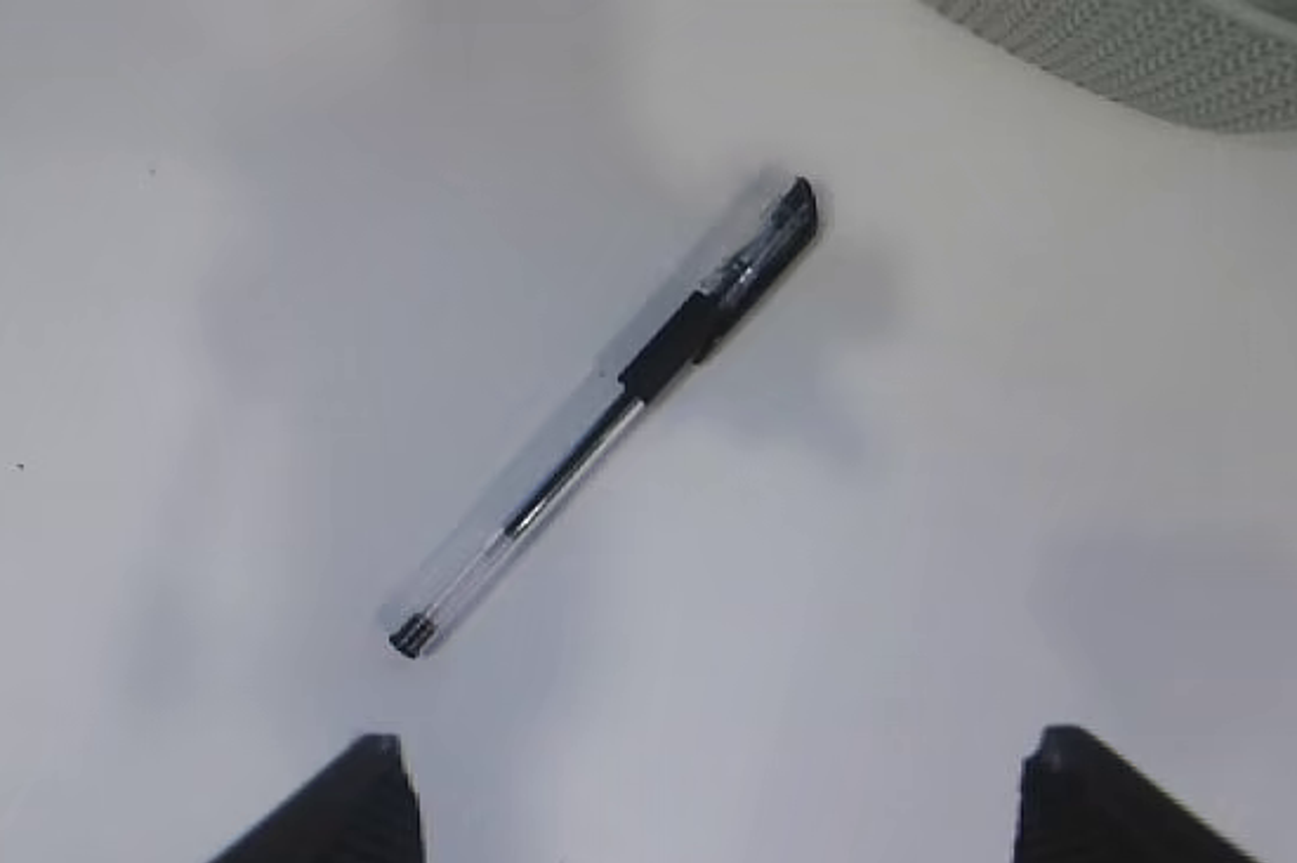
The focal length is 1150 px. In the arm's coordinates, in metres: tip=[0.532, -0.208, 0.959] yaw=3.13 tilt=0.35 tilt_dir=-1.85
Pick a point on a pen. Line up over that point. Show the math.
Pen: at (729, 293)
Where the gripper would land: (636, 568)
Gap right in the picture ≈ 0.023 m
Gap up in the picture ≈ 0.067 m
Picture right, in the arm's axes = (cos(yaw), sin(yaw)) = (cos(3.13), sin(3.13)) = (-1.000, 0.012)
Picture up, in the arm's axes = (-sin(yaw), cos(yaw)) = (-0.012, -1.000)
Move = gap right × picture right + gap up × picture up = 0.023 × (-1.000, 0.012) + 0.067 × (-0.012, -1.000) = (-0.024, -0.067) m
New position = tip + move = (0.532, -0.208) + (-0.024, -0.067) = (0.508, -0.275) m
Distance to move = √((-0.024)² + (-0.067)²) = 0.071 m
Lined up before moving (within 0.02 m)? 0.071 ≥ 0.02, so no
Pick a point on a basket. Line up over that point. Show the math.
Basket: at (1210, 64)
Where the gripper would land: (636, 568)
Gap right in the picture ≈ 0.122 m
Gap up in the picture ≈ 0.111 m
Picture right, in the arm's axes = (cos(yaw), sin(yaw)) = (cos(3.13), sin(3.13)) = (-1.000, 0.012)
Picture up, in the arm's axes = (-sin(yaw), cos(yaw)) = (-0.012, -1.000)
Move = gap right × picture right + gap up × picture up = 0.122 × (-1.000, 0.012) + 0.111 × (-0.012, -1.000) = (-0.123, -0.110) m
New position = tip + move = (0.532, -0.208) + (-0.123, -0.110) = (0.409, -0.318) m
Distance to move = √((-0.123)² + (-0.110)²) = 0.165 m
Lined up before moving (within 0.02 m)? 0.165 ≥ 0.02, so no
